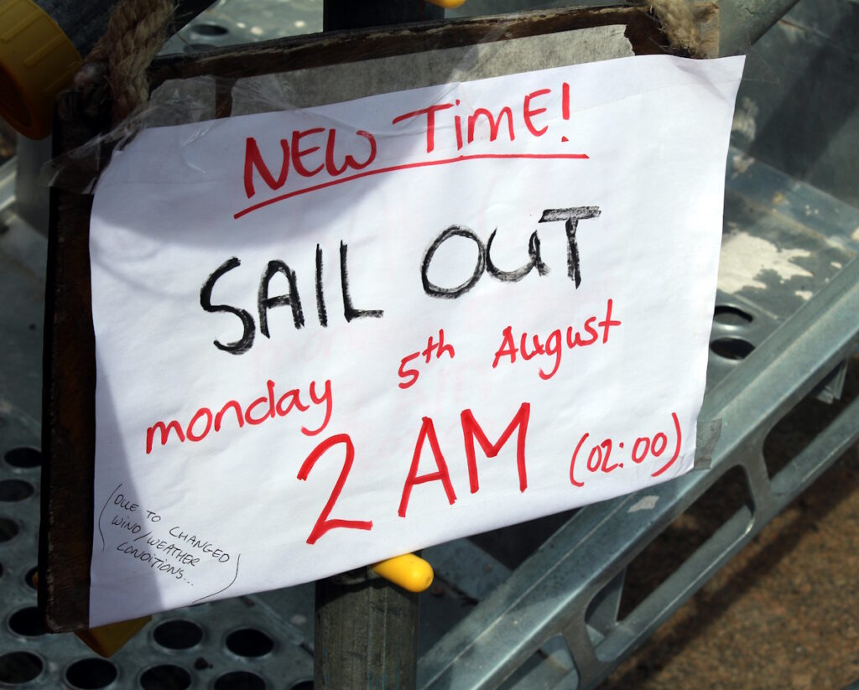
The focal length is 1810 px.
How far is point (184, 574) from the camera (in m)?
0.800
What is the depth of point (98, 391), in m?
0.744
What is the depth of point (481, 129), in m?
0.806
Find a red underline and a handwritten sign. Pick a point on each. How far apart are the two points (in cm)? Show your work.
Red underline: at (405, 167), depth ≈ 78.9 cm
Handwritten sign: at (399, 324), depth ≈ 80.7 cm
Gap across the image ≈ 6.8 cm
Depth gap = 80.7 - 78.9 = 1.8 cm
Straight-line distance = sqrt(gap across the image^2 + depth gap^2) = sqrt(6.8^2 + 1.8^2) = 7.0 cm
